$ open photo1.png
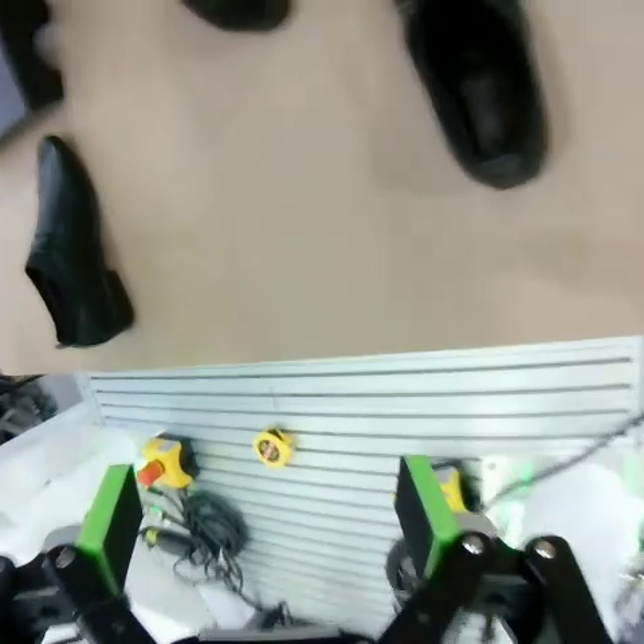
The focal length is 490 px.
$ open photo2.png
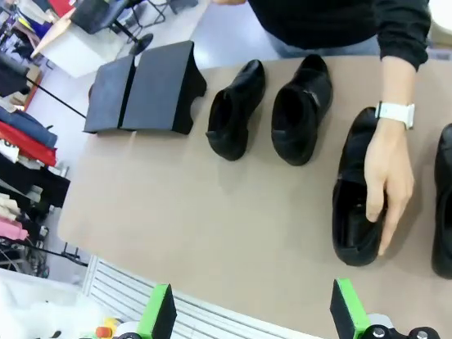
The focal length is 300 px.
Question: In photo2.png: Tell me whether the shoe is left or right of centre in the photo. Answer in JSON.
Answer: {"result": "right"}

